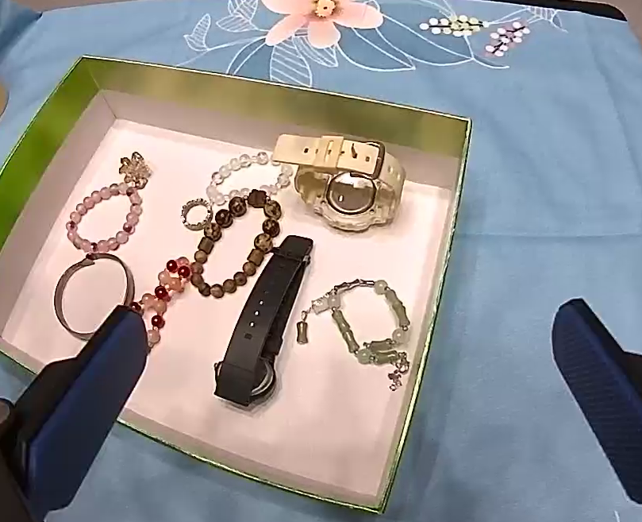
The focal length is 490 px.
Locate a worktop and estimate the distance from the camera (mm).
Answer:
(559, 207), 302 mm

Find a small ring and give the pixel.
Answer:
(196,213)

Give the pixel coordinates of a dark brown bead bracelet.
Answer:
(238, 243)

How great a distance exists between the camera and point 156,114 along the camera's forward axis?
1.102ft

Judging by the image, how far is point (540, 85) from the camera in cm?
34.6

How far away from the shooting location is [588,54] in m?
0.357

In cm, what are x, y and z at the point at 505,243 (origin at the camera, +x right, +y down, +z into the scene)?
(11.6, -0.8, 29.5)

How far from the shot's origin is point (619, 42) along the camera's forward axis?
1.180 ft

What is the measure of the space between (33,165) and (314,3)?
280 millimetres

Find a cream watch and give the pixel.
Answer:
(345, 175)

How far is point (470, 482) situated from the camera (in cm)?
24.2

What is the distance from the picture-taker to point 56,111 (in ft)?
0.970

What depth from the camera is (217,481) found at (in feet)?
0.832

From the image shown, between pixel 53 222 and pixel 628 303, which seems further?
pixel 53 222

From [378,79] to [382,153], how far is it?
0.128 m

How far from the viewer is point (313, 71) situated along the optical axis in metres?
0.370

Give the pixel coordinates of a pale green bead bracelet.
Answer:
(369,326)

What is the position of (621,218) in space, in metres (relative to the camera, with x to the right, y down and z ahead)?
(0.208, -0.022, 0.293)

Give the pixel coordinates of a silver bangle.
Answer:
(91, 296)

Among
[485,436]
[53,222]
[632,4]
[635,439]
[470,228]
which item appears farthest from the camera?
[632,4]

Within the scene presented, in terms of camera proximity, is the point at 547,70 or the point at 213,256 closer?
the point at 213,256

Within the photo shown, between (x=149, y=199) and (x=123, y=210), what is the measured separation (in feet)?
0.070

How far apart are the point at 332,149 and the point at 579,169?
18.5cm
